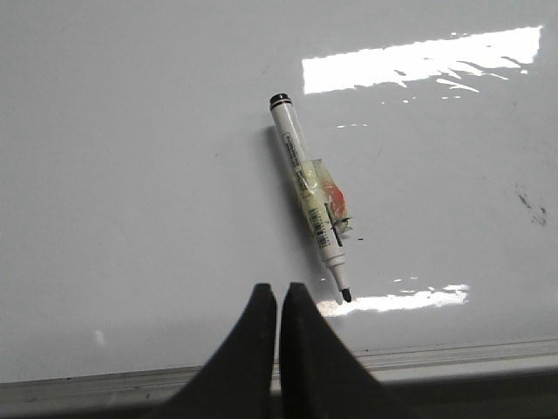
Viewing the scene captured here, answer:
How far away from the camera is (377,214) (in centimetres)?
28.1

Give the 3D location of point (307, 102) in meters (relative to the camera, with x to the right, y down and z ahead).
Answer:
(0.020, -0.063, 0.304)

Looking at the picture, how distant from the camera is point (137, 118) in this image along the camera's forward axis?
0.993 feet

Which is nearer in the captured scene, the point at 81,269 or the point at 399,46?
the point at 81,269

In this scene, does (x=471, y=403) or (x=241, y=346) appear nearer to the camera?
(x=241, y=346)

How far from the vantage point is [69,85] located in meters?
0.310

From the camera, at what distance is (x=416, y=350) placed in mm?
260

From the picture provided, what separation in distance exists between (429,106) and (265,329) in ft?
0.842

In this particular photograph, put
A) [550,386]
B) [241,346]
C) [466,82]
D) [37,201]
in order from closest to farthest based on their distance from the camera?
[241,346] → [550,386] → [37,201] → [466,82]

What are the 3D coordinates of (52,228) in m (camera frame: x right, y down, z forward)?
(-0.146, 0.023, 0.280)

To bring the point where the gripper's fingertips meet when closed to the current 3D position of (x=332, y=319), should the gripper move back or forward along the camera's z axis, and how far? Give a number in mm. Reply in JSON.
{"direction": "forward", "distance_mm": 149}

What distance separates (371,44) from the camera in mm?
318

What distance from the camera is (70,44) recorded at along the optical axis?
0.320 meters

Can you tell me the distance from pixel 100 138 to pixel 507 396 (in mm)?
307

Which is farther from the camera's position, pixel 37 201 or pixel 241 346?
pixel 37 201

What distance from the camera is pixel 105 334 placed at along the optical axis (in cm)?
26.1

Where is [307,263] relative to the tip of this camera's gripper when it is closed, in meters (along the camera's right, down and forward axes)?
(0.018, 0.012, 0.157)

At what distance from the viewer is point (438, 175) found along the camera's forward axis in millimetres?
288

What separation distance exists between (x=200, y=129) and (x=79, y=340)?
152mm

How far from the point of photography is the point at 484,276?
0.888 feet

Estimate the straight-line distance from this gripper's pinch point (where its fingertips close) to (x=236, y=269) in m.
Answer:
0.159

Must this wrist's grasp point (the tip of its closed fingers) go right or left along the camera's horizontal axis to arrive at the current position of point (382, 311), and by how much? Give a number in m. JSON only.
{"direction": "right", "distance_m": 0.064}

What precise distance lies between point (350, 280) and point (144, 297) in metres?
0.128

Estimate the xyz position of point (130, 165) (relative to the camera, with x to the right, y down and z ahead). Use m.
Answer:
(-0.101, -0.018, 0.292)

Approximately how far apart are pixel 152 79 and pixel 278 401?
26.2cm

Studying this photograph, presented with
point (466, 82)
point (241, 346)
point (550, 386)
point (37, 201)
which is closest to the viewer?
point (241, 346)

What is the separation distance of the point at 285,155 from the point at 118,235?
0.391ft
